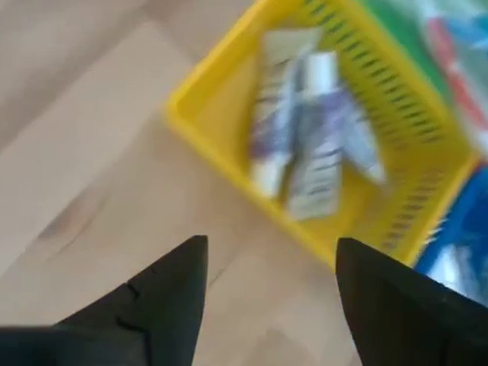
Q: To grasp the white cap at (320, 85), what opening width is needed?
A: 1.9cm
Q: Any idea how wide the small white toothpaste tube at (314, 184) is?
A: 2.4cm
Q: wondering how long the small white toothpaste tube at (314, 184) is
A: 9.8cm
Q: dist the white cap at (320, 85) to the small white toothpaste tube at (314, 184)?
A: 5.8cm
